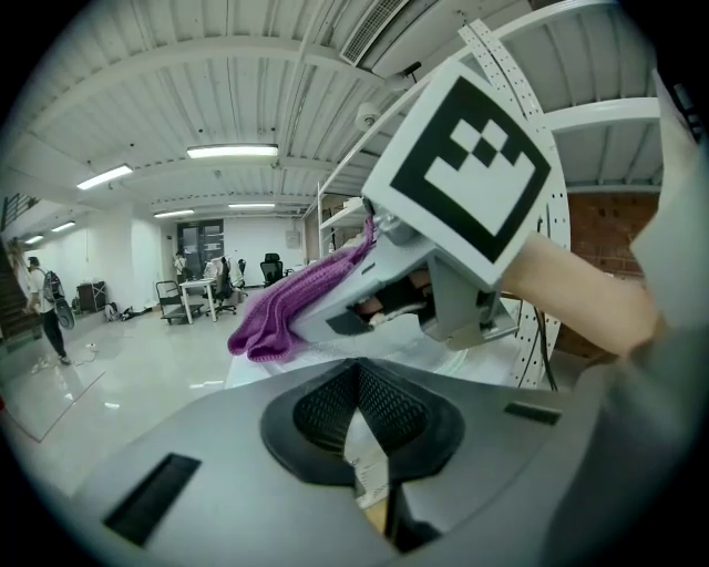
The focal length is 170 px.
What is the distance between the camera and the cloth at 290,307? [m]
Roughly 0.132 meters from the viewpoint.
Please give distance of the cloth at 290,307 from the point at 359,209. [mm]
Roughly 1130 millimeters in a straight line.
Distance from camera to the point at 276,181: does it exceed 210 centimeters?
yes
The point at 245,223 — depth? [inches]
About 181.0 inches.
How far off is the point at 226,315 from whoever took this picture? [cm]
Maybe 288.7 centimeters.
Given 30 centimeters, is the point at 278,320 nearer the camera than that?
yes
